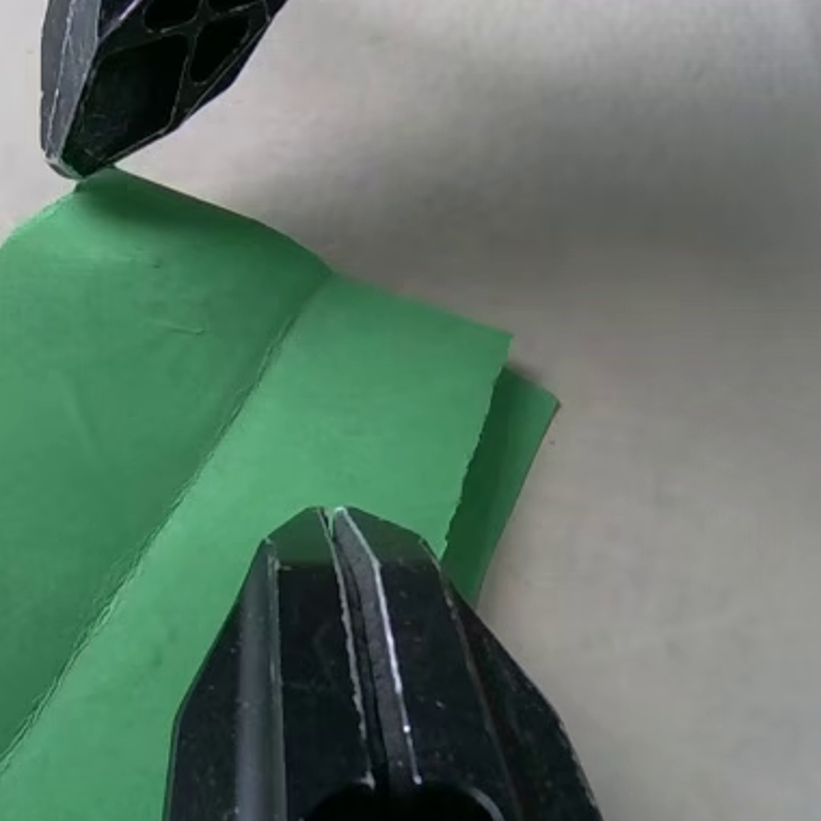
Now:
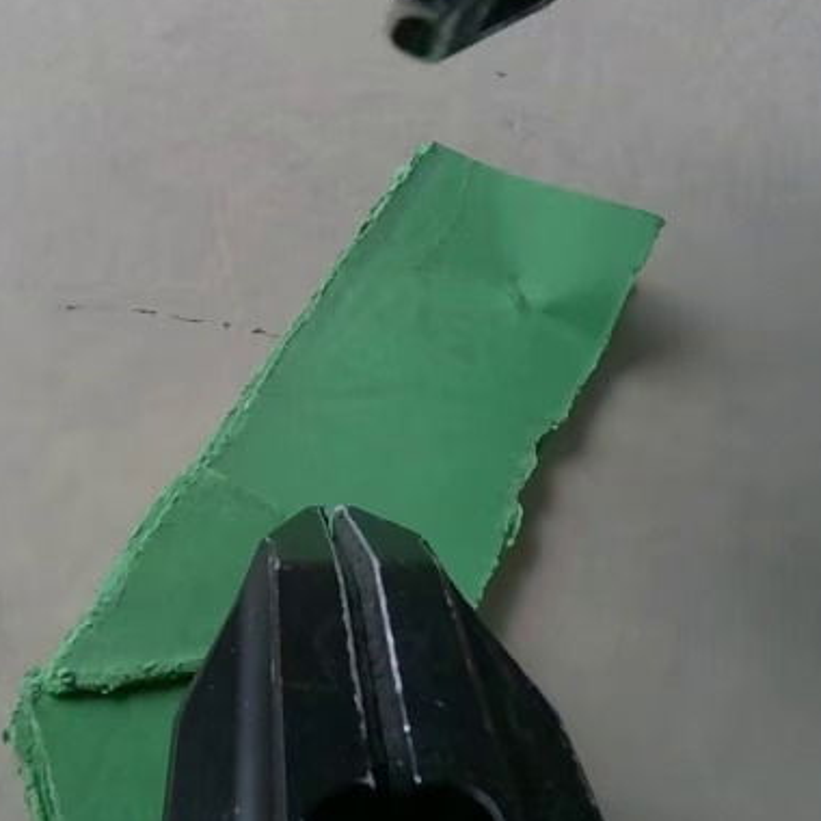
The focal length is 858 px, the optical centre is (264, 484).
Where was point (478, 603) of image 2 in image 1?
hidden
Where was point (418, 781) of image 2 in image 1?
on the gripper
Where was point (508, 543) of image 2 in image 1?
hidden
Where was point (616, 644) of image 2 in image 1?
hidden
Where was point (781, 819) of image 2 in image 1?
out of view
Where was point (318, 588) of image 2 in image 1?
on the gripper
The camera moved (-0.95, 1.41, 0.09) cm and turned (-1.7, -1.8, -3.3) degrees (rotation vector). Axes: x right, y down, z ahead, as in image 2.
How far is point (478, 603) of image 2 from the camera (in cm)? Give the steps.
Match in image 1: hidden, so can't triangulate
Estimated depth: about 10.9 cm
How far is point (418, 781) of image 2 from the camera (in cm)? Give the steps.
Match in image 1: it moves with the camera, so can't triangulate
Estimated depth: about 5.8 cm
